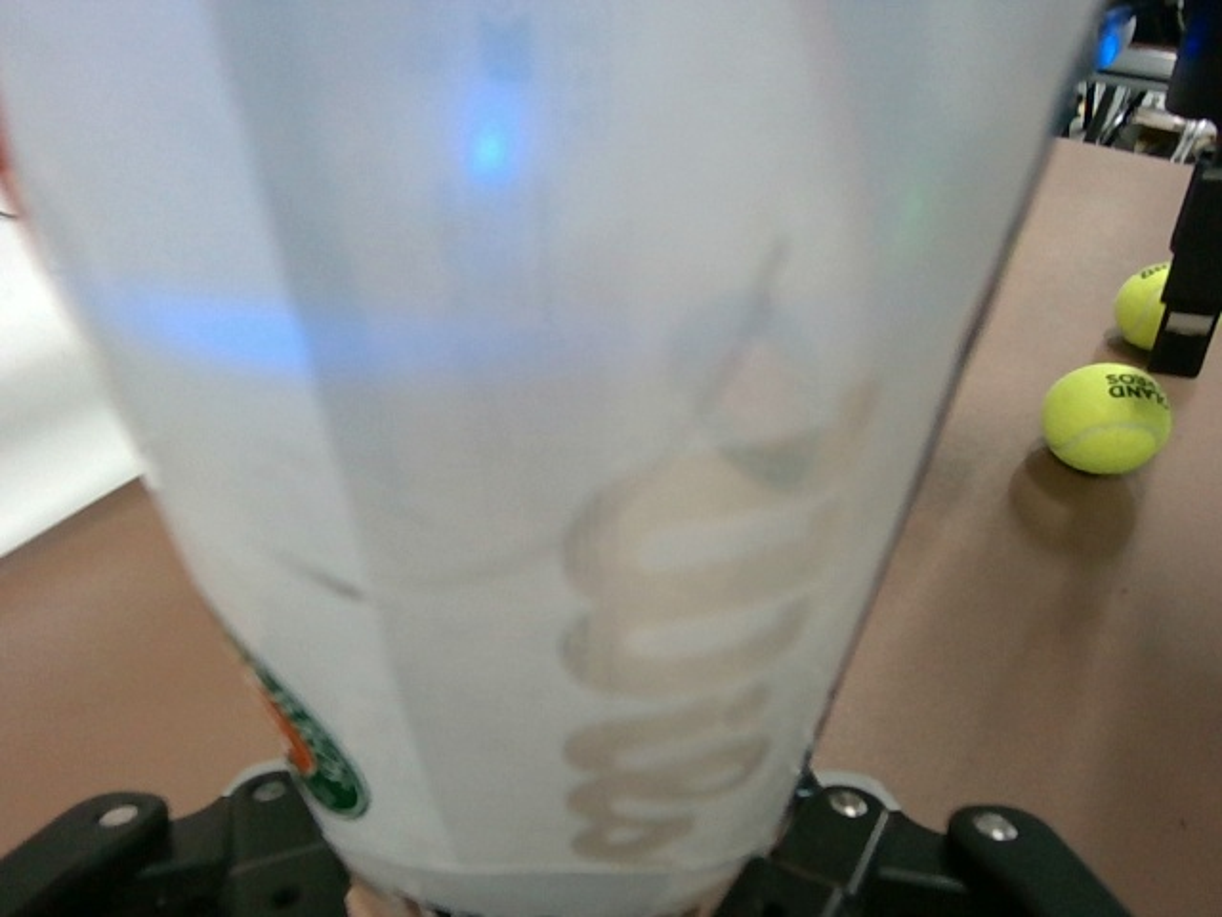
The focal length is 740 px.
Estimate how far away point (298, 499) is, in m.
0.075
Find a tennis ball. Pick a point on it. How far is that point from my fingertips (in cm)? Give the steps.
Where the fingertips would meet: pixel (570, 746), depth ≈ 16.4 cm
Tennis ball: pixel (1104, 419), depth ≈ 44.2 cm
Forward = object depth - fingertip depth = 44.2 - 16.4 = 27.8 cm
Right of the fingertips ≈ 30.4 cm
Down from the fingertips ≈ -9.1 cm
Total distance = sqrt(forward^2 + right^2 + down^2) = sqrt(27.8^2 + 30.4^2 + (-9.1)^2) = 42.2 cm
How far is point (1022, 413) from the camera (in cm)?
52.1
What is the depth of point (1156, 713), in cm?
34.6
